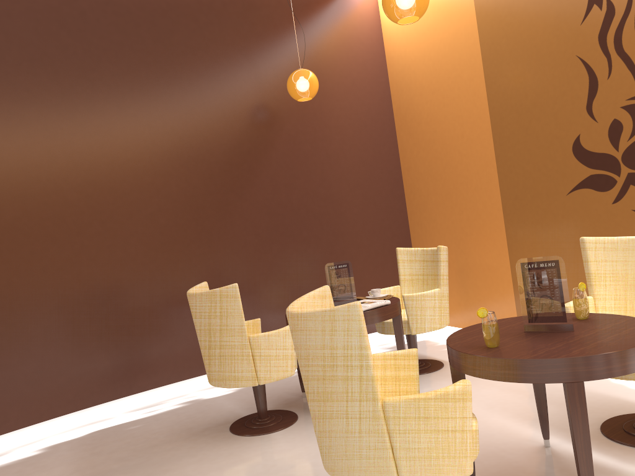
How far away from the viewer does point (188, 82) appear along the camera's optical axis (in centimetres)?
517

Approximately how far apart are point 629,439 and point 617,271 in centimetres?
92

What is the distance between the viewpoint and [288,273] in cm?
555

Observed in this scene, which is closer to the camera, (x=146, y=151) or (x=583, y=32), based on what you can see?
(x=583, y=32)

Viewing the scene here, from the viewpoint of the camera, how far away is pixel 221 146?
5297mm

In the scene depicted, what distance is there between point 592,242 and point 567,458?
123 centimetres

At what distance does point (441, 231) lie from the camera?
562 cm

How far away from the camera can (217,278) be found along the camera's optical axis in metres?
5.20

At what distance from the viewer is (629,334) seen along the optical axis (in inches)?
87.2

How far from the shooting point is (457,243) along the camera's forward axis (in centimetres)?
542

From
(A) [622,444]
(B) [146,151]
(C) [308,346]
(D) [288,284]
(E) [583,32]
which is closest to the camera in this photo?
(C) [308,346]

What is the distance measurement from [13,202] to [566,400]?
4.05 meters

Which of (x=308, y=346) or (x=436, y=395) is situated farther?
(x=308, y=346)

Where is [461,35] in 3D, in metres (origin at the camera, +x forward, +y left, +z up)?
(4.95, -1.30, 1.83)

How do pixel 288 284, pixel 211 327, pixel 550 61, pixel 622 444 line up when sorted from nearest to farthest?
1. pixel 622 444
2. pixel 211 327
3. pixel 550 61
4. pixel 288 284

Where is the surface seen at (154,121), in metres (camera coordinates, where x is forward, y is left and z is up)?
(4.99, 1.48, 1.06)

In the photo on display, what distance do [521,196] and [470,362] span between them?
2658 millimetres

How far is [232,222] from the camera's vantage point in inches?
209

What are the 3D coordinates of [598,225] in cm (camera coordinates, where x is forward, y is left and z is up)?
(390, -200, 9)

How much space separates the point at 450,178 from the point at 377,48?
181cm

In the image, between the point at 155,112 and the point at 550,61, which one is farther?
the point at 155,112

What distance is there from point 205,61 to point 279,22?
94 cm

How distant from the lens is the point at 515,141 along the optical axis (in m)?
4.53
